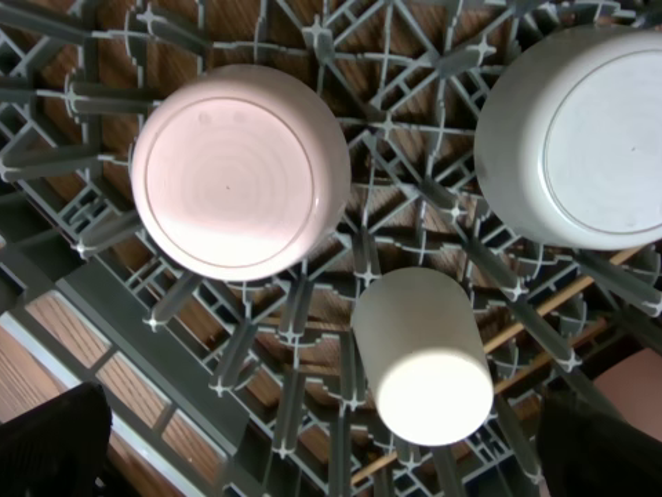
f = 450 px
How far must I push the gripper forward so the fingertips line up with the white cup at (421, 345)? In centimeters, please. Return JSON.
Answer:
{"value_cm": 9.9}
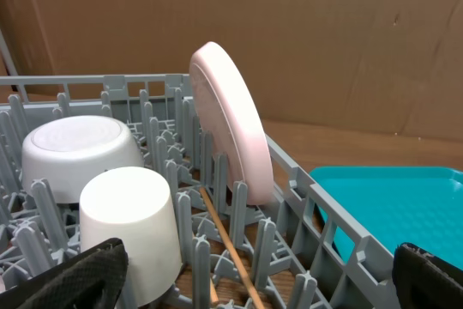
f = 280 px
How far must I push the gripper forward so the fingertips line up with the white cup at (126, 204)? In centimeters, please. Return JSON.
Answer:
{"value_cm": 6.8}
